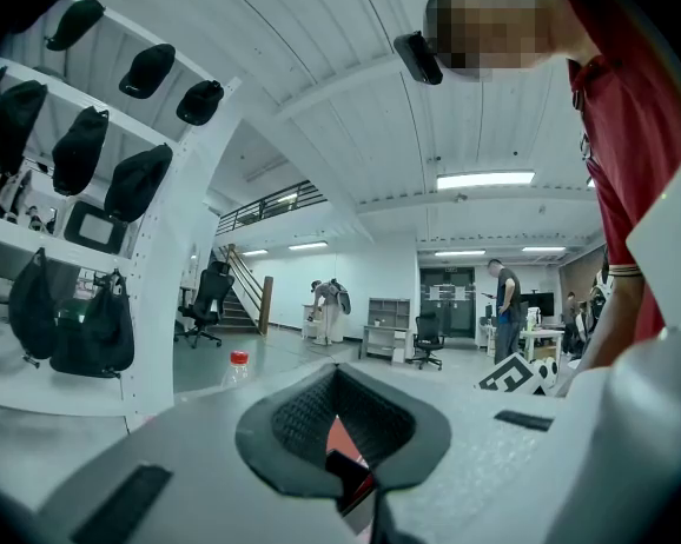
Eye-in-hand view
Prompt: Distance of the spot at <328, 307> relative to the spot at <488, 279>, in m? Round it. Tell me briefly.
Response: Around 5.2m.

Prompt: Distance of the spot at <179, 382> relative to the spot at <334, 246>, in m? Round it. Tell me briefly.
Response: Around 4.0m.

Prompt: Distance of the spot at <273, 358> relative to the spot at <493, 229>, in m? Round it. Tell me briefly.
Response: Around 4.9m.

Prompt: Work out how far the spot at <273, 358> is from the camera's viewpoint. I need it in m. Round it. Tell me briefly.
Response: 2.1m.

Prompt: The spot at <328, 307> is it farther from camera than the spot at <179, 382>?
Response: yes

